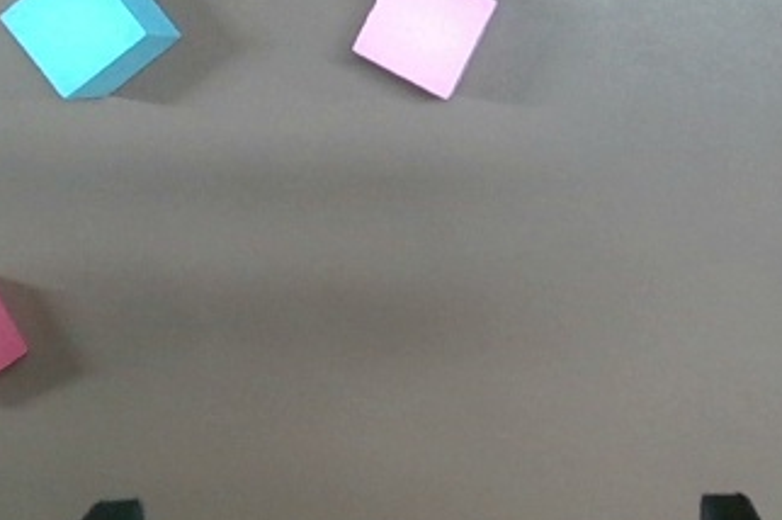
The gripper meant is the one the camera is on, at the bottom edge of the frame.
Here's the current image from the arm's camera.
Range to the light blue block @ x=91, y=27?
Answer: 516 millimeters
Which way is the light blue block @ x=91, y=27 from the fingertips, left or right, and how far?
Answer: left by 205 millimeters
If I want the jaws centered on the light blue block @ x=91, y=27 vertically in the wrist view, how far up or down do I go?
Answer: up by 95 millimeters
